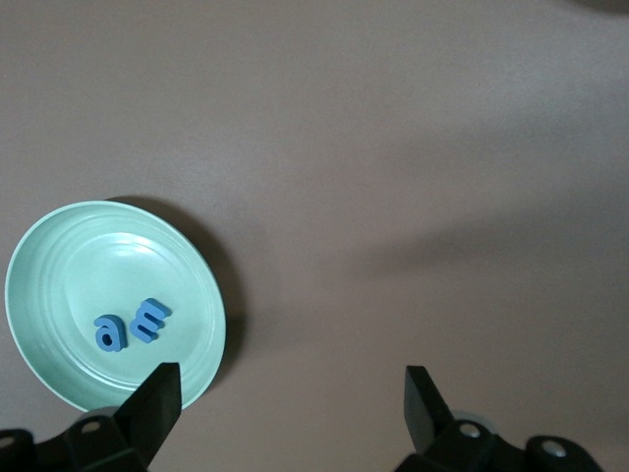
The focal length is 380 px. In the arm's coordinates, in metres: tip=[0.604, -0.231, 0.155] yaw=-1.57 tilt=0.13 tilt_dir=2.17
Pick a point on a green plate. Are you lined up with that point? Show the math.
Green plate: pixel (58, 256)
Spot straight below the gripper: (326, 283)
Gap right in the picture ~ -0.238 m
Gap up in the picture ~ 0.024 m
Picture right, in the arm's axes = (cos(yaw), sin(yaw)) = (cos(-1.57), sin(-1.57)) = (0.001, -1.000)
Picture up, in the arm's axes = (-sin(yaw), cos(yaw)) = (1.000, 0.001)
Move = gap right * picture right + gap up * picture up = -0.238 * (0.001, -1.000) + 0.024 * (1.000, 0.001) = (0.024, 0.238) m
New position = tip + move = (0.604, -0.231) + (0.024, 0.238) = (0.628, 0.007) m
Length of the move = sqrt(0.024**2 + 0.238**2) = 0.239 m
Lined up (within 0.02 m)? 0.239 >= 0.02, so no
